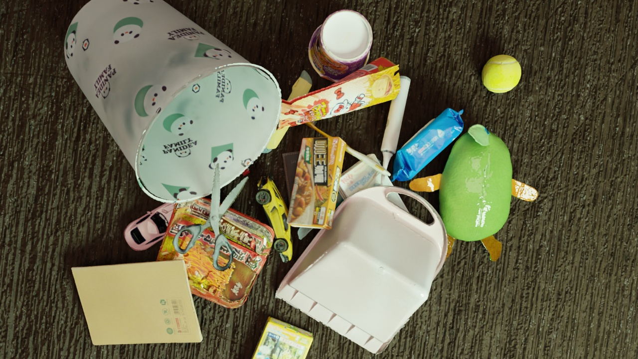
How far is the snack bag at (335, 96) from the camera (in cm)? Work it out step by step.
Edge pixels: (280, 110), (399, 76)
Actual size ~ 20.4 cm
Size in pixels = sqrt((399 - 280)**2 + (110 - 76)**2) = 124 px
Focal length ~ 460 px
Depth = focal length * actual size / size in pixels = 460 * 20.4 / 124 = 75.7 cm
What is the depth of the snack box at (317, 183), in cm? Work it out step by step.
Edge pixels: (324, 137), (309, 228)
Actual size ~ 15.4 cm
Size in pixels = sqrt((324 - 309)**2 + (228 - 137)**2) = 92 px
Depth = focal length * actual size / size in pixels = 460 * 15.4 / 92 = 77.0 cm
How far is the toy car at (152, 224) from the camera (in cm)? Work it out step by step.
Edge pixels: (123, 234), (175, 205)
Actual size ~ 10.1 cm
Size in pixels = sqrt((175 - 123)**2 + (234 - 205)**2) = 60 px
Depth = focal length * actual size / size in pixels = 460 * 10.1 / 60 = 77.4 cm
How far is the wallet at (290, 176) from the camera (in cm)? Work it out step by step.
Edge pixels: (284, 152), (337, 206)
Actual size ~ 13.3 cm
Size in pixels = sqrt((337 - 284)**2 + (206 - 152)**2) = 76 px
Depth = focal length * actual size / size in pixels = 460 * 13.3 / 76 = 80.5 cm
